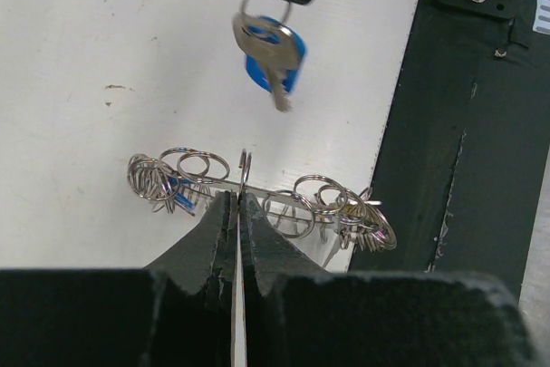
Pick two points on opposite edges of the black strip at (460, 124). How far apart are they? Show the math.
True span ≈ 12.8 cm
Opposite edges: (392, 107), (547, 146)
Span in the image = √((547 − 392)² + (146 − 107)²) = 160 px
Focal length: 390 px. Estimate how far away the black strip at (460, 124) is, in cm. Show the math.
Depth = focal length × true span ÷ span in the image = 390 × 12.8 ÷ 160 = 31.2 cm
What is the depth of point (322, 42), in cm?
34.4
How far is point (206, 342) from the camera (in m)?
0.06
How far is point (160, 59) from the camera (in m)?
0.35
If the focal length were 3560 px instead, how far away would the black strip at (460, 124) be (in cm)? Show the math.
Depth = focal length × true span ÷ span in the image = 3560 × 12.8 ÷ 160 = 284.8 cm
